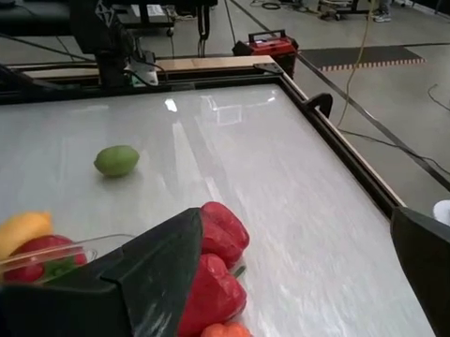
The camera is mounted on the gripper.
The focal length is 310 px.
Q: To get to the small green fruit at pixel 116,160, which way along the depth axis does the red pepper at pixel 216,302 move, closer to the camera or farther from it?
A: farther
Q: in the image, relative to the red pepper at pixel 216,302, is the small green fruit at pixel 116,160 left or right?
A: left
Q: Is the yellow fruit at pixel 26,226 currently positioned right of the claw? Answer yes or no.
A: no
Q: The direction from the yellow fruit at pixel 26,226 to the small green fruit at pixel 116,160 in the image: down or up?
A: up
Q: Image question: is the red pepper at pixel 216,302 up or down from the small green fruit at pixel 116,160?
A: down
